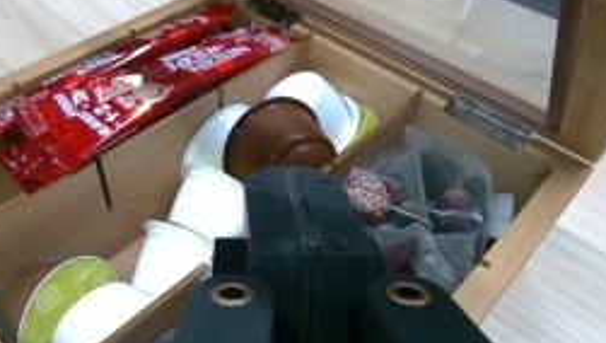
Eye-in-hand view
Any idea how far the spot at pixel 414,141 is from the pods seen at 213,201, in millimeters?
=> 90
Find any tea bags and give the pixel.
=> 430,201
